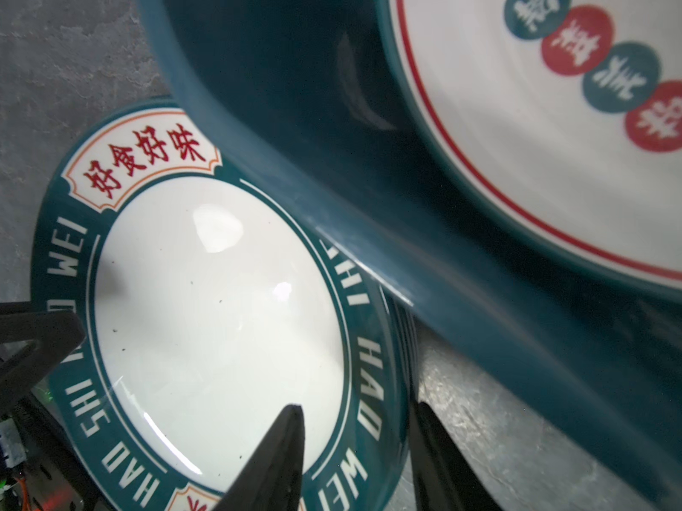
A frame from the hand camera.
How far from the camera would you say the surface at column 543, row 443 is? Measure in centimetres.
11.2 cm.
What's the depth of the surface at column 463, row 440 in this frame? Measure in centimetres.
The depth is 12.4 cm.
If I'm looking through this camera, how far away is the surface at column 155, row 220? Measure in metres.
About 0.139 m.
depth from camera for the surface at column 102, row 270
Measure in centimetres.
Depth: 15.4 cm.
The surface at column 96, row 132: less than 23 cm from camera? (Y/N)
Y.
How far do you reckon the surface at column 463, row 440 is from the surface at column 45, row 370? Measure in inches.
roughly 7.2 in
